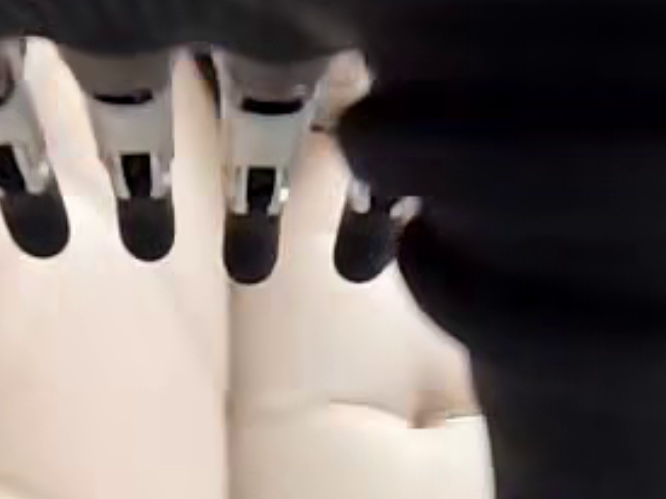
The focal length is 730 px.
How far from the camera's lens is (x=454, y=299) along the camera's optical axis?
6.5 centimetres

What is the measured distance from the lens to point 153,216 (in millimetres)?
166

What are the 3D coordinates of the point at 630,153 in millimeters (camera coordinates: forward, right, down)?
(53, 19, -6)

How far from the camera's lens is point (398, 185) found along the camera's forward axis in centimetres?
6.4

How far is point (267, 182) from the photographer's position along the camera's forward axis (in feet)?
0.484

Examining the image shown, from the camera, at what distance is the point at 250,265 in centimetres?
16.3

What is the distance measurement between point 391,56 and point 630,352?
2.8 cm

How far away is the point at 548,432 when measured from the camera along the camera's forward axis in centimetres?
6.1

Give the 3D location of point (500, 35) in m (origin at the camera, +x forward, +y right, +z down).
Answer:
(0.053, 0.011, -0.014)

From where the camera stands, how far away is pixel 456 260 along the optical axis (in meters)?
0.065

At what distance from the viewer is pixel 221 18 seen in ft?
0.245

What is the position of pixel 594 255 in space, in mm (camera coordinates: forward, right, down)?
(55, 18, 1)

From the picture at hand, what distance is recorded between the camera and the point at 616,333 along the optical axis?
0.181 feet
